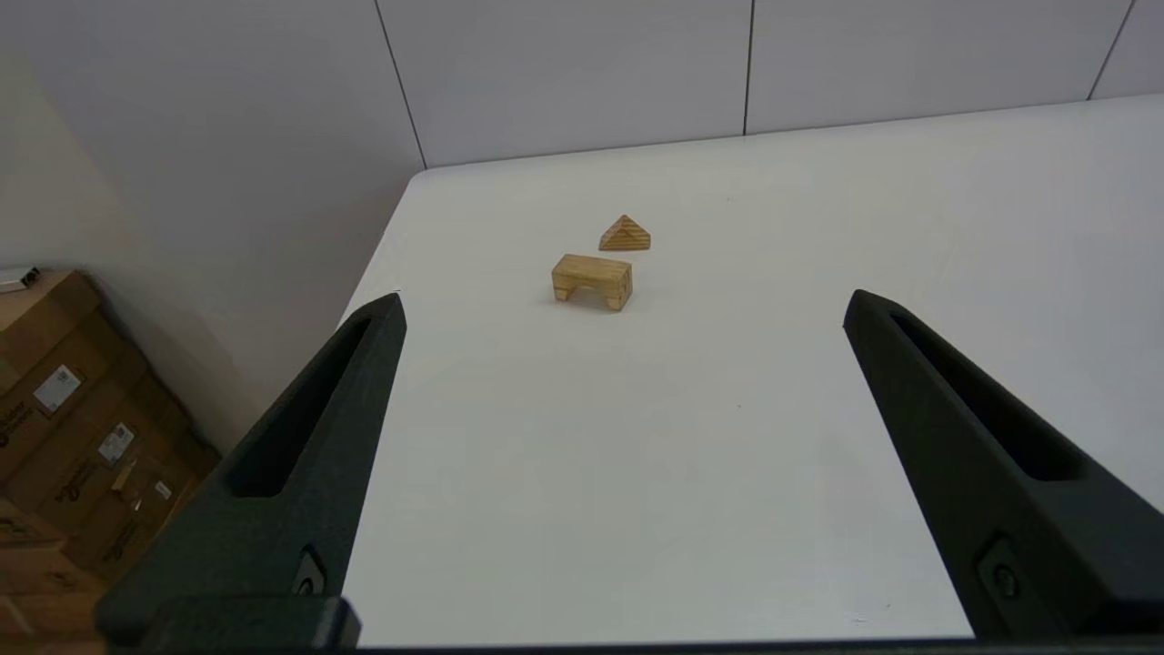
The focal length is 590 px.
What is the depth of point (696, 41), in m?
0.644
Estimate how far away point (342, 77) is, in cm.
67.2
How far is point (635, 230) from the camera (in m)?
0.545
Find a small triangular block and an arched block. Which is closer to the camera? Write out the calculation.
Small triangular block: pixel (625, 235), depth ≈ 54.9 cm
Arched block: pixel (592, 281), depth ≈ 47.6 cm
Comparison: 47.6 < 54.9
Answer: arched block
